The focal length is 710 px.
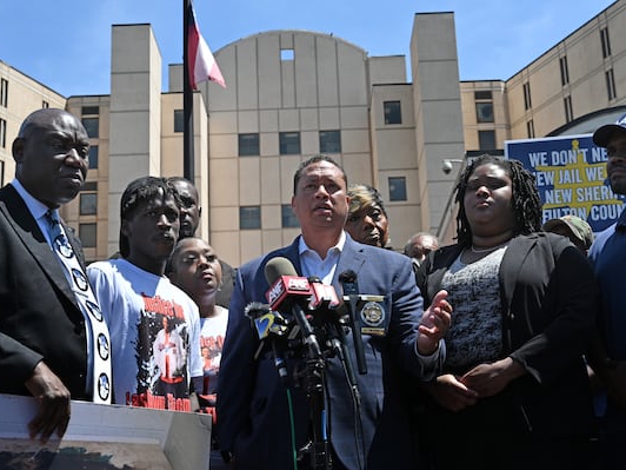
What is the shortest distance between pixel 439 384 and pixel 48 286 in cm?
196

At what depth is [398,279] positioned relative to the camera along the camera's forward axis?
3689 millimetres

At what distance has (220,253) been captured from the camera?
115 feet

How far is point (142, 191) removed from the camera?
4202mm

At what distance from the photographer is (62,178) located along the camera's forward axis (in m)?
3.23

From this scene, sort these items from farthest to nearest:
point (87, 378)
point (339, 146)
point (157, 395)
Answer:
1. point (339, 146)
2. point (157, 395)
3. point (87, 378)

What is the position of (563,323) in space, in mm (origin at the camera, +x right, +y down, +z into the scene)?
(1261, 445, 3576)

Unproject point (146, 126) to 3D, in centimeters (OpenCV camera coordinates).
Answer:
(-765, -497, 3277)

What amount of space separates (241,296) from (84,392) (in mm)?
969

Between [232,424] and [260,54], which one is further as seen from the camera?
[260,54]

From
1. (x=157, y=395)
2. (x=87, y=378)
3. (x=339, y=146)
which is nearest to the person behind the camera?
(x=87, y=378)

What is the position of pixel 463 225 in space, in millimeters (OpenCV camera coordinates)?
(931, -58, 4405)

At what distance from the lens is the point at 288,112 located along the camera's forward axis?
1425 inches

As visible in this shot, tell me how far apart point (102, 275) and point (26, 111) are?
37.7 m

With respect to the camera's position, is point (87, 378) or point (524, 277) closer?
point (87, 378)

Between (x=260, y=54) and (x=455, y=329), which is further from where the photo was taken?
(x=260, y=54)

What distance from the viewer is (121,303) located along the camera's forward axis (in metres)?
3.73

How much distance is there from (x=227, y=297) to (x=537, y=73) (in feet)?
117

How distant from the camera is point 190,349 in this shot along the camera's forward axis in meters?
4.04

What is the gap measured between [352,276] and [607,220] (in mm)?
8145

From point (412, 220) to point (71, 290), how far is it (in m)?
31.8

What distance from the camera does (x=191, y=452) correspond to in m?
2.79

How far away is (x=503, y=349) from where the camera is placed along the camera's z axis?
3.65m
